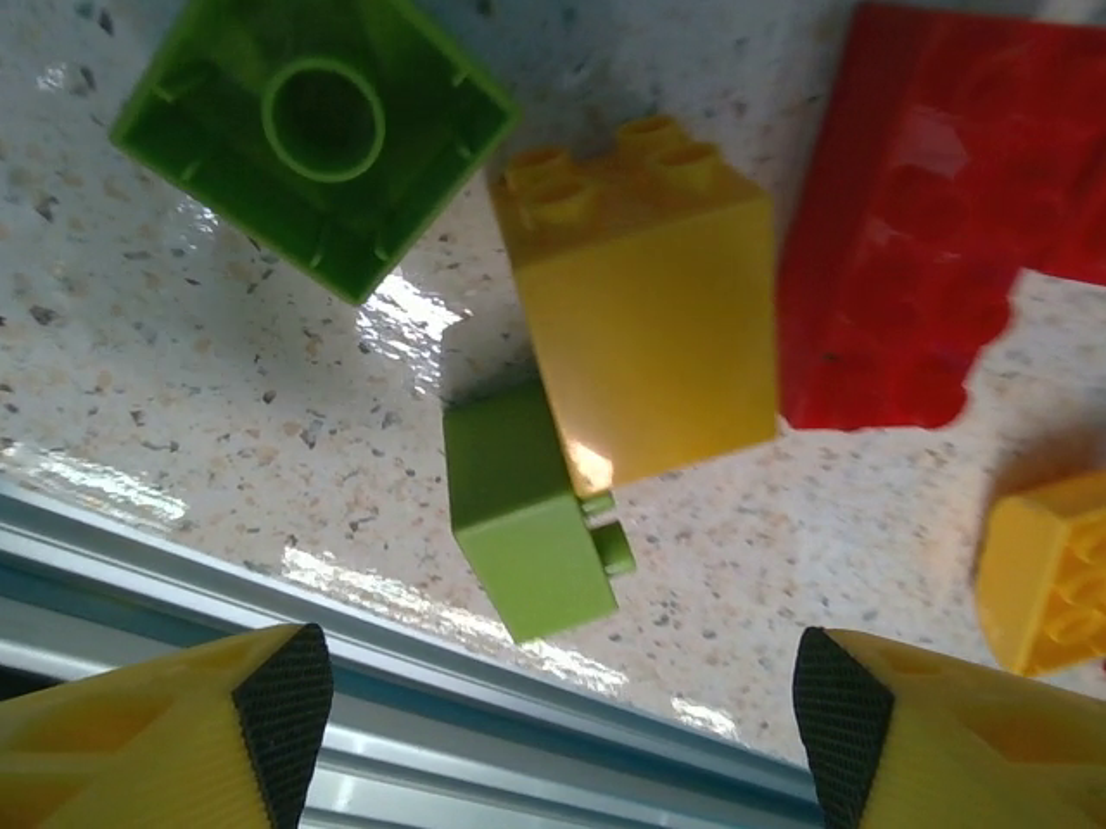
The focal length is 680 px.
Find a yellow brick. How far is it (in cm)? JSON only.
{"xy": [640, 246], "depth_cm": 7.8}
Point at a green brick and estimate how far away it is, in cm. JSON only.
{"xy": [324, 121], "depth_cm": 8.6}
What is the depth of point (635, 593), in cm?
16.4
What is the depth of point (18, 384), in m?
0.108
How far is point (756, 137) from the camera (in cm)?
10.5
